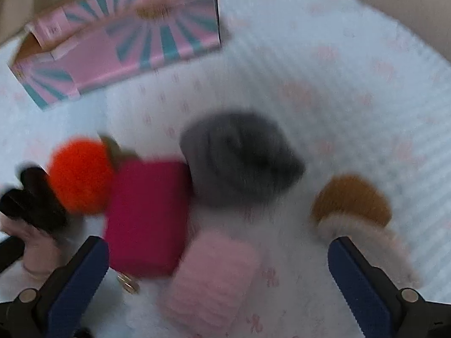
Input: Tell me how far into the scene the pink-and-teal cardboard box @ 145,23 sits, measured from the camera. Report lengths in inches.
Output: 11.6in, roughly.
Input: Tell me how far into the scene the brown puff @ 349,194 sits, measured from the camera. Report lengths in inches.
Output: 6.9in, roughly.
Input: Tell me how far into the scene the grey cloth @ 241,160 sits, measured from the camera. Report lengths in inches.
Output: 7.2in, roughly.
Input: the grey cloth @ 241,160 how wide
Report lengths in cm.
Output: roughly 7.9cm
